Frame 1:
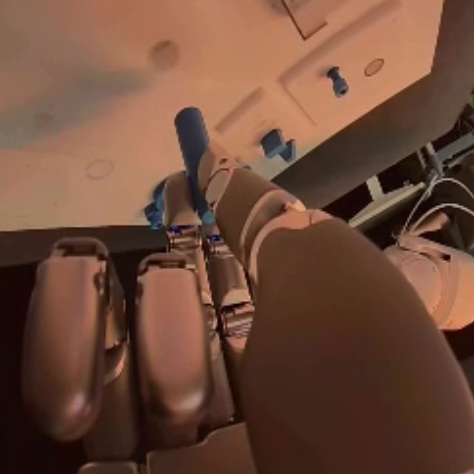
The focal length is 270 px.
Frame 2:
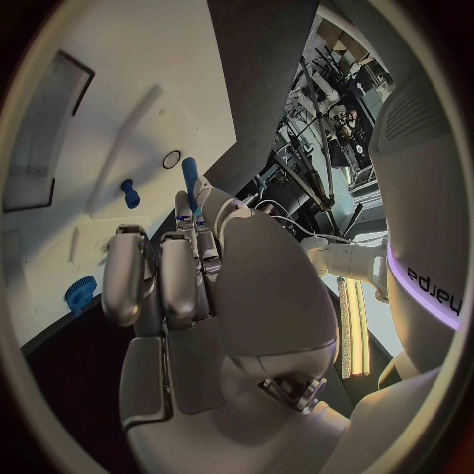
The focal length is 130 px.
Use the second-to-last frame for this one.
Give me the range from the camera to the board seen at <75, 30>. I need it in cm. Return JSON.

{"answer_cm": 11.0}

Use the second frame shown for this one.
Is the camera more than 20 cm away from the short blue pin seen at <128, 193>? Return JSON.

{"answer": false}

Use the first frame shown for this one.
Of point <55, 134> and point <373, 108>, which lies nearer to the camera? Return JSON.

{"answer": "point <55, 134>"}

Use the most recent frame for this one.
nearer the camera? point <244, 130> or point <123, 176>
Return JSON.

{"answer": "point <123, 176>"}

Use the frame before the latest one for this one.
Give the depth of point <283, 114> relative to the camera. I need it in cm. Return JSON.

{"answer_cm": 24.9}

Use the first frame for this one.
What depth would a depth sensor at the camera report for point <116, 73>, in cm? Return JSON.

{"answer_cm": 14.5}

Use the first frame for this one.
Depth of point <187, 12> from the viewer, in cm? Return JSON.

{"answer_cm": 13.0}

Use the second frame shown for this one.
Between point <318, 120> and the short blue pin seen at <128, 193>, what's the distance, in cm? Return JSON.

{"answer_cm": 71.1}

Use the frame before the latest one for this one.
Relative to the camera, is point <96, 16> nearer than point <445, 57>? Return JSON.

{"answer": true}

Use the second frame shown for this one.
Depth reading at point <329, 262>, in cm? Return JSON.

{"answer_cm": 36.6}

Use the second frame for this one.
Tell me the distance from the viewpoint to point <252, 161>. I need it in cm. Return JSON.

{"answer_cm": 38.9}

